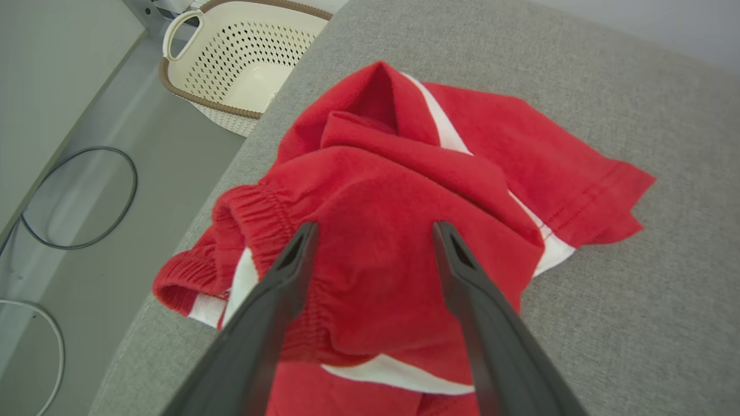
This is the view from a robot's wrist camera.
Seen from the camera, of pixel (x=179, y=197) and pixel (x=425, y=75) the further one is pixel (x=179, y=197).
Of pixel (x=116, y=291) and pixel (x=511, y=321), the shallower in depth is pixel (x=511, y=321).
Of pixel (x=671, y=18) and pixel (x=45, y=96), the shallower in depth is pixel (x=671, y=18).
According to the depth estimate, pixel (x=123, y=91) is 62.6 cm from the camera.
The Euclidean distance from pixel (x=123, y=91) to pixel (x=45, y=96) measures 18.8 cm.
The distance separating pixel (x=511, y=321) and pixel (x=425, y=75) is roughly 18.5 cm.
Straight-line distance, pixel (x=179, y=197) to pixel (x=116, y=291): 18.8 cm.
